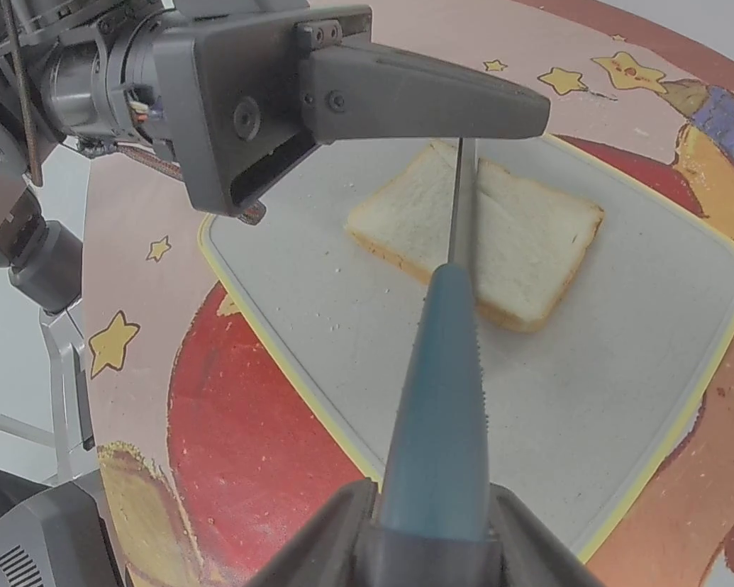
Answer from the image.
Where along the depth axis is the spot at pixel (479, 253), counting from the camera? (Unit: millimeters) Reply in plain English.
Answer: Looking through the camera, the spot at pixel (479, 253) is about 157 mm away.
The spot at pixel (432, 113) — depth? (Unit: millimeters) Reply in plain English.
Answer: The spot at pixel (432, 113) appears at a camera distance of 100 mm.
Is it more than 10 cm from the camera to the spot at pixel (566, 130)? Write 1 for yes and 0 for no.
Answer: 1
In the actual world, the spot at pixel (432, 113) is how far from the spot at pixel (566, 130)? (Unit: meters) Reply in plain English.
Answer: Measured in 3D, the distance from the spot at pixel (432, 113) to the spot at pixel (566, 130) is 0.157 m.
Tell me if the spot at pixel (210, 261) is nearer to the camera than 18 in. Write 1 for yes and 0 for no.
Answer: 1
